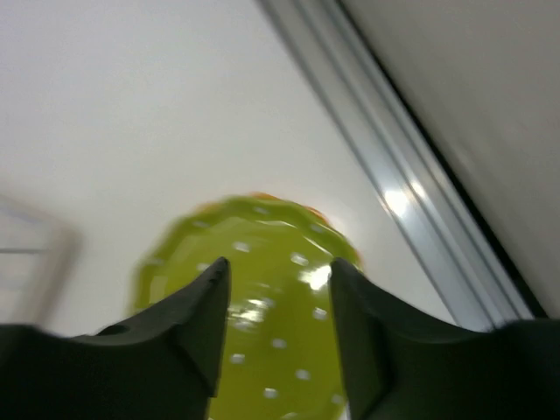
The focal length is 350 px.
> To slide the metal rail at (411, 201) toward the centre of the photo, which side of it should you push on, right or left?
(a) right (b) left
a
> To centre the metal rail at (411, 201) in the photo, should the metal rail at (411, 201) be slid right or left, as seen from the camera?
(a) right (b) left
b
